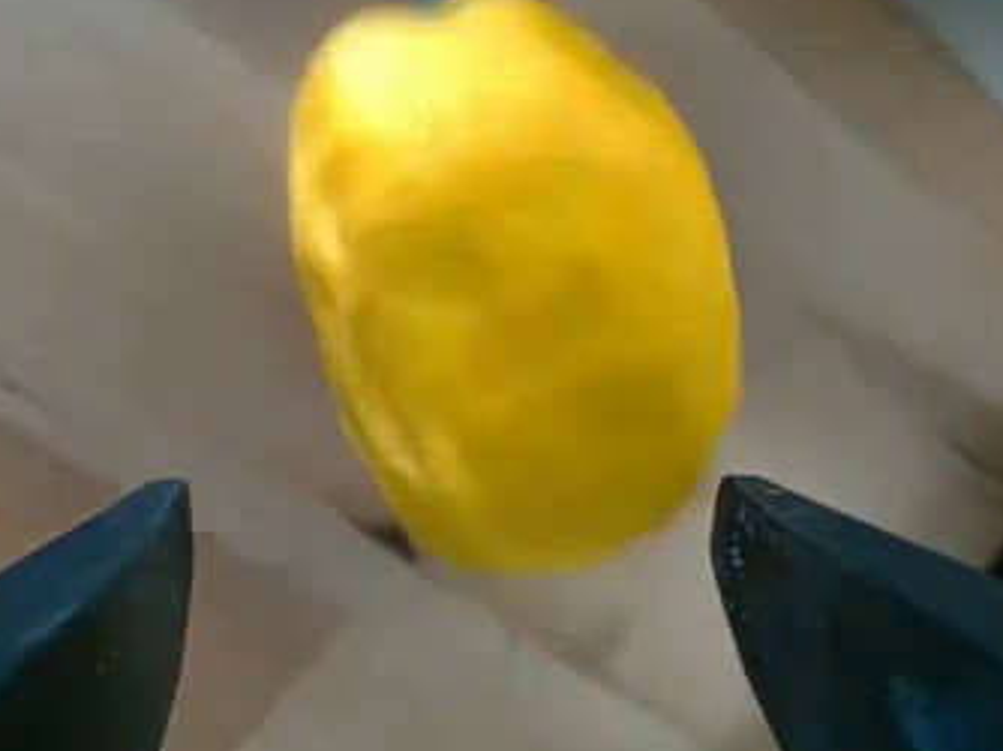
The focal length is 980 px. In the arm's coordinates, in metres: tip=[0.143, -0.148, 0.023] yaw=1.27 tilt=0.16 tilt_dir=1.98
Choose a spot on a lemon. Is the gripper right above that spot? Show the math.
Lemon: pixel (518, 271)
Where the gripper would land: (475, 520)
Offset right in the picture ≈ 0.000 m
Offset up in the picture ≈ 0.029 m
Picture right, in the arm's axes = (cos(yaw), sin(yaw)) = (cos(1.27), sin(1.27)) = (0.296, 0.955)
Picture up, in the arm's axes = (-sin(yaw), cos(yaw)) = (-0.955, 0.296)
Move = offset right × picture right + offset up × picture up = 0.000 × (0.296, 0.955) + 0.029 × (-0.955, 0.296) = (-0.028, 0.009) m
New position = tip + move = (0.143, -0.148) + (-0.028, 0.009) = (0.115, -0.139) m
Distance to move = √((-0.028)² + 0.009²) = 0.029 m
Lined up (within 0.02 m)? 0.029 ≥ 0.02, so no
